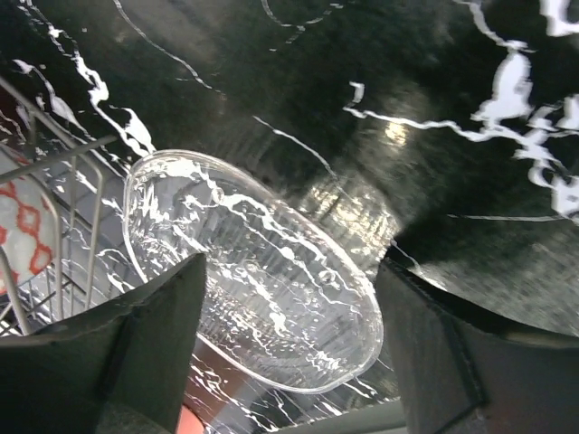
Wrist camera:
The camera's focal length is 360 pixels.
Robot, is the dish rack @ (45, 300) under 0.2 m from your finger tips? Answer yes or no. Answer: No.
